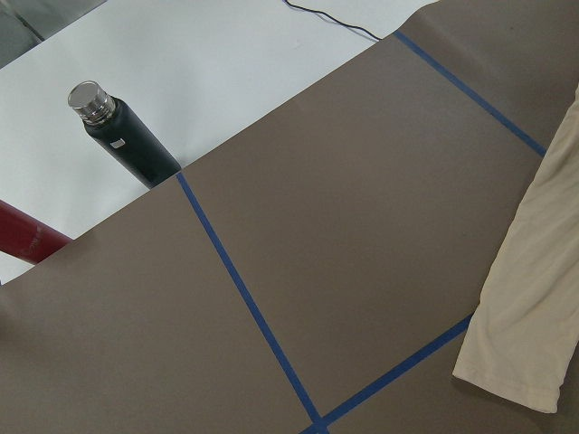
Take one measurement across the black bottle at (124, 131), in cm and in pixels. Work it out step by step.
Real size: about 6.7 cm
Endpoints: (106, 150), (138, 118)
Size in pixels = sqrt((138 - 106)^2 + (150 - 118)^2) = 45 px
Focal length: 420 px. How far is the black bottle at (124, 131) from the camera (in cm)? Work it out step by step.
Depth = focal length * real size / size in pixels = 420 * 6.7 / 45 = 62.5 cm
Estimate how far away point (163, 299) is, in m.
0.551
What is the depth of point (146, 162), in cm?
67.1
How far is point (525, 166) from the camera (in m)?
0.513
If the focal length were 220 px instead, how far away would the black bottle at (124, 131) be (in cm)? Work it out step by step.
Depth = focal length * real size / size in pixels = 220 * 6.7 / 45 = 32.8 cm
